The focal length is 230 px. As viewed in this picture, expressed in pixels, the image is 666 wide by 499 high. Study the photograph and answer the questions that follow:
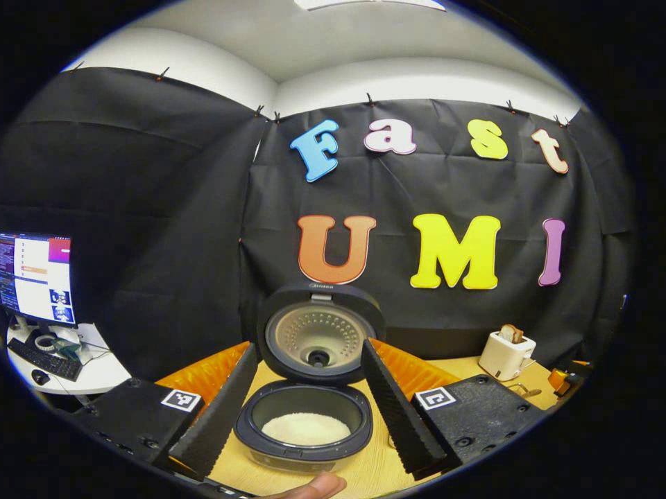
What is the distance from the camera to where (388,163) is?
2.577ft

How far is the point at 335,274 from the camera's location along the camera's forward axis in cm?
80.7

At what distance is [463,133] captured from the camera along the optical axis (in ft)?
2.182

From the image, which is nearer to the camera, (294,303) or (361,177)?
(294,303)

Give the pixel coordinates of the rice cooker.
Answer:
[304, 432]

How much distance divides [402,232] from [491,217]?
35.2cm

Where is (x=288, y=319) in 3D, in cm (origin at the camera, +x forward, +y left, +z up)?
(32.1, 6.8, -12.4)

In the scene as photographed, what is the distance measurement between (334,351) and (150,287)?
71.7 cm

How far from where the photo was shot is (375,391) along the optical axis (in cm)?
10.0

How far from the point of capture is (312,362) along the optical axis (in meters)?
0.338

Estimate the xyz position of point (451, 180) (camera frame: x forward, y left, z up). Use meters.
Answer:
(0.697, -0.445, 0.288)

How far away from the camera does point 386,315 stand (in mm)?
739

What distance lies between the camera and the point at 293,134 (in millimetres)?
938

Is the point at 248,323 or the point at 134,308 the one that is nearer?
the point at 134,308

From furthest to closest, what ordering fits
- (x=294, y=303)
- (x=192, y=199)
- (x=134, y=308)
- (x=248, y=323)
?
(x=248, y=323)
(x=192, y=199)
(x=134, y=308)
(x=294, y=303)

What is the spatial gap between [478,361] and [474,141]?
981mm

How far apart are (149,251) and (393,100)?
127.4cm

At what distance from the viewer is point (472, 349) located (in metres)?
0.658
